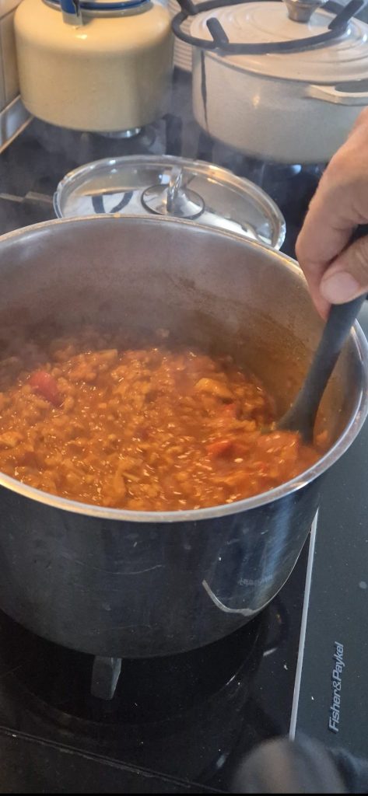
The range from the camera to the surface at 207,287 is 35.9 inches.
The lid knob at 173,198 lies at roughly 41.1 inches from the camera.
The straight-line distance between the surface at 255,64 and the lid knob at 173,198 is 6.2 inches.
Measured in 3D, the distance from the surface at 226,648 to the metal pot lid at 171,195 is 19.1 inches.
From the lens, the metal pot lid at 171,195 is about 41.0 inches away.
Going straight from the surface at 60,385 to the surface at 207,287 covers 6.4 inches.
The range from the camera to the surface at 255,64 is 38.9 inches.
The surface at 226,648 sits 30.9 inches from the camera.
